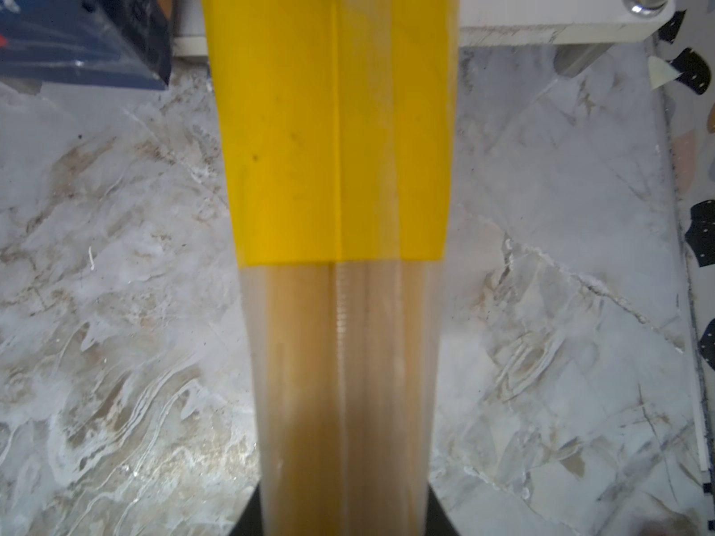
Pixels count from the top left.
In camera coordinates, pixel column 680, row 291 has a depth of 10.8 inches.
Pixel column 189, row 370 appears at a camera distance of 9.2 inches.
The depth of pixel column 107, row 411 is 8.9 inches.
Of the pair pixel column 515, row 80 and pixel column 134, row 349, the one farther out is pixel column 515, row 80.
